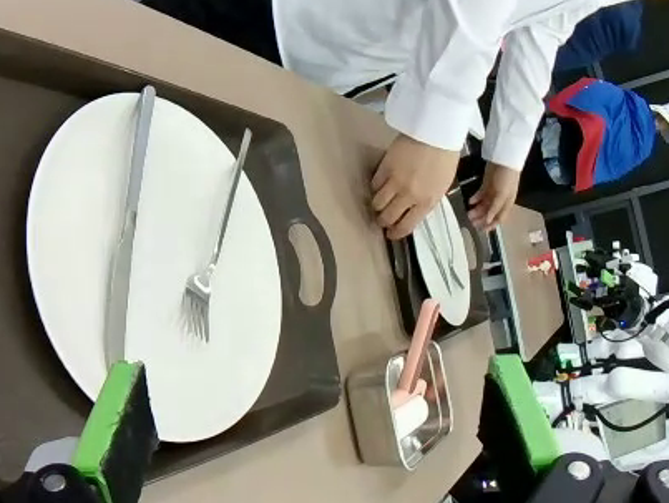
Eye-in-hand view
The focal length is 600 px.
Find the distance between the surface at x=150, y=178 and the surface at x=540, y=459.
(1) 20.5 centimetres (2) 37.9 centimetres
(2)
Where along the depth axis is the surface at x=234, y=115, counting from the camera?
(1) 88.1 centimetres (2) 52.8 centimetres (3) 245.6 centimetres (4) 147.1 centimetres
(2)
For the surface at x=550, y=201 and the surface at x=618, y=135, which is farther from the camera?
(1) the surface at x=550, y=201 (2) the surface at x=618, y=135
(1)
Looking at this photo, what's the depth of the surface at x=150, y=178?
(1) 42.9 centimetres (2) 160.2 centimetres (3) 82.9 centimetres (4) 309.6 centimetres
(1)
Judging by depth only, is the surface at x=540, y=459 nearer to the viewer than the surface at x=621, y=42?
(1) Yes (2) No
(1)
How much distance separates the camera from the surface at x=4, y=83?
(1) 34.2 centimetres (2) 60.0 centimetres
(1)
